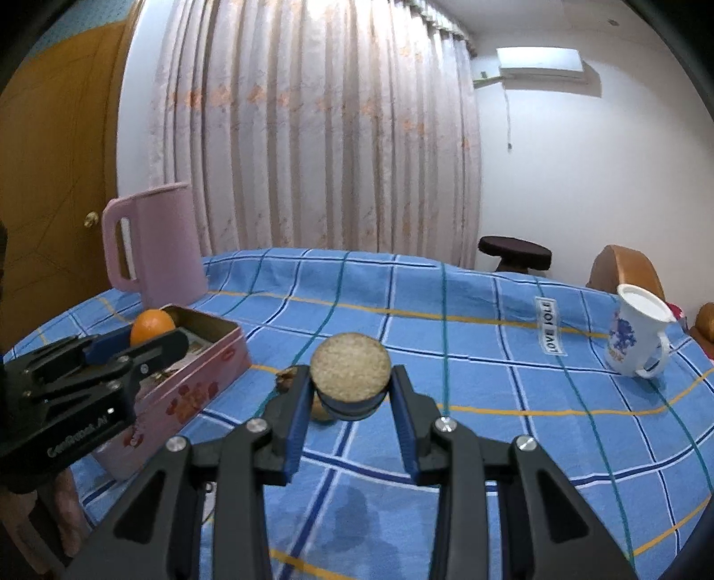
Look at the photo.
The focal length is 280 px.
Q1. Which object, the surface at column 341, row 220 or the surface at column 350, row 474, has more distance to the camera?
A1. the surface at column 341, row 220

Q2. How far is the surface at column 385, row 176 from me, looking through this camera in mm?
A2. 1409 millimetres

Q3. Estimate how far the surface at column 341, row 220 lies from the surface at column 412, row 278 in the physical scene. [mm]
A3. 1088 millimetres

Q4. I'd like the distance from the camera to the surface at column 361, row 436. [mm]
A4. 190 millimetres

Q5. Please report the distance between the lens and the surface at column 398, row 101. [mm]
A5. 1300 millimetres

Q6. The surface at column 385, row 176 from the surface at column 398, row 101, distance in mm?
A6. 528 millimetres

